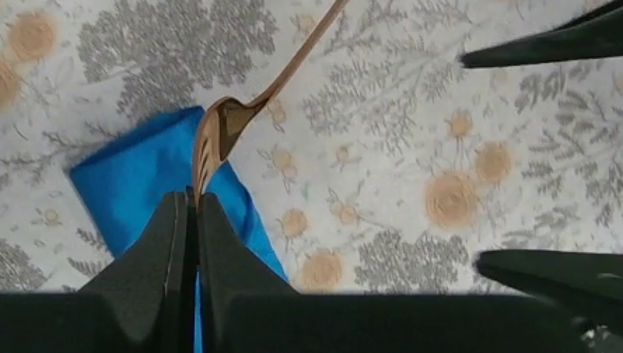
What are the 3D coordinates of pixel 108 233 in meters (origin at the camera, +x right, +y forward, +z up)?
(-0.125, 0.360, -0.035)

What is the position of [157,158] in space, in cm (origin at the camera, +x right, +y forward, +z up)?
(-9.3, 35.2, 1.0)

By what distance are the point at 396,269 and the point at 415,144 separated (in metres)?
0.089

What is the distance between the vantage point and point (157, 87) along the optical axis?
381 mm

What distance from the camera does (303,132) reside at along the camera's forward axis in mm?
415

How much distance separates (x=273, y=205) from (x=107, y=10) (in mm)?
170

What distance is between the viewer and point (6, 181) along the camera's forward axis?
0.356 meters

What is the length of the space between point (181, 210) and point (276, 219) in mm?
292

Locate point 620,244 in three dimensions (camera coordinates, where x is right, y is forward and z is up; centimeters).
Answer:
(22.8, 50.5, -4.9)

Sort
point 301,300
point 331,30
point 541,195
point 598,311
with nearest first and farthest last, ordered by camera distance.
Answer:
point 301,300
point 598,311
point 331,30
point 541,195

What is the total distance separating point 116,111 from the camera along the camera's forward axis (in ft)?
1.226

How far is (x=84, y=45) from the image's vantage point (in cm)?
36.3

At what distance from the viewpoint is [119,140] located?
1.186 feet

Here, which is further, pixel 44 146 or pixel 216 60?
pixel 216 60

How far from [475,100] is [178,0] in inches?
8.78

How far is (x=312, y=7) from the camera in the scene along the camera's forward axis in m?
0.409

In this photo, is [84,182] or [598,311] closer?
[598,311]

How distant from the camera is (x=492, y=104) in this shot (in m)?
0.459

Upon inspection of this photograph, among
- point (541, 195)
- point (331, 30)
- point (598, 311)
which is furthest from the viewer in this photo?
point (541, 195)

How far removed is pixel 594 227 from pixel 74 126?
1.267ft

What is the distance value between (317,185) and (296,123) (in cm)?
4.5

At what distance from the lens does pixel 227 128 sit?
18.4cm

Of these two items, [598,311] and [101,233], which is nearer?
[598,311]
